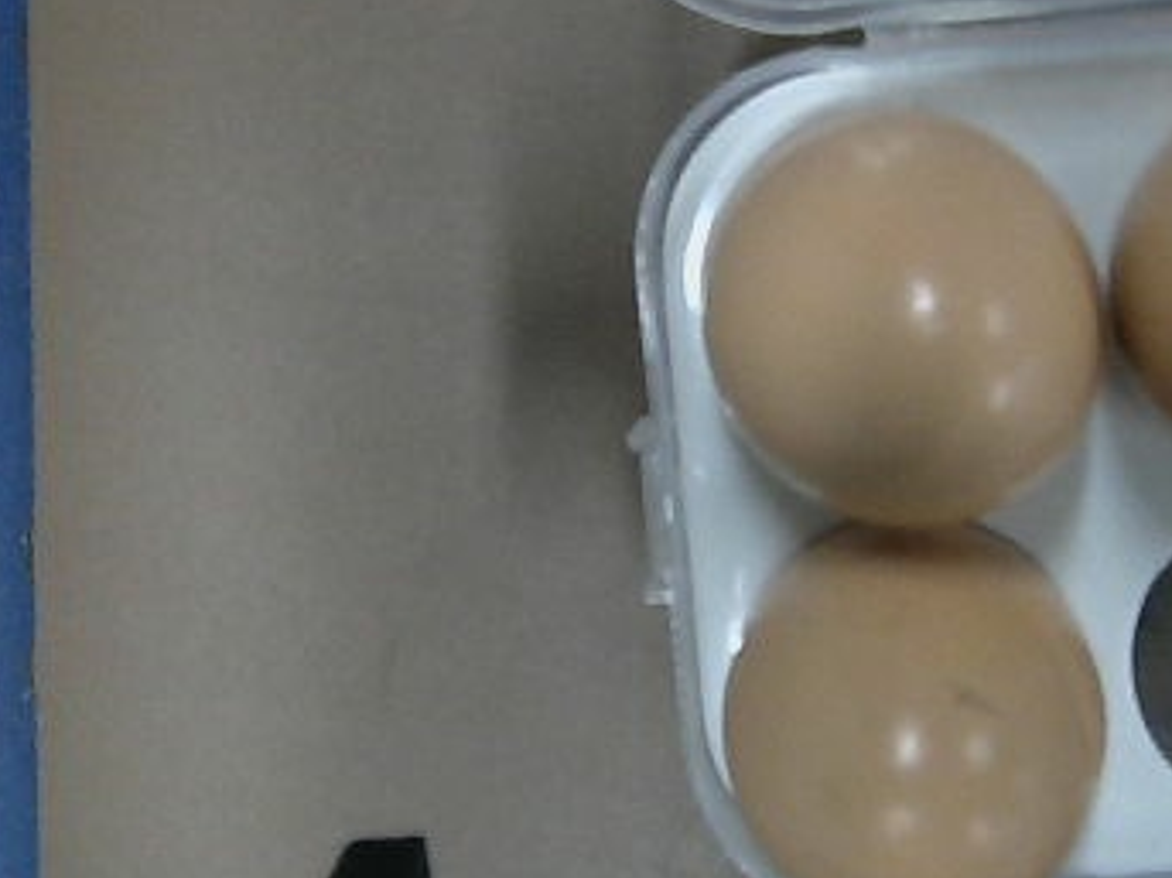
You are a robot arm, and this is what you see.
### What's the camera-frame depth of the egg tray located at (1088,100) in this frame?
16.8 cm

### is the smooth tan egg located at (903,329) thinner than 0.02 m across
no

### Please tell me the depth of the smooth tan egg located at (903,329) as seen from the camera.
15.1 cm

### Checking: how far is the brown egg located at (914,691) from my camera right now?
15.9 cm

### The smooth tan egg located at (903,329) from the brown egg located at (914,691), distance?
3.7 cm

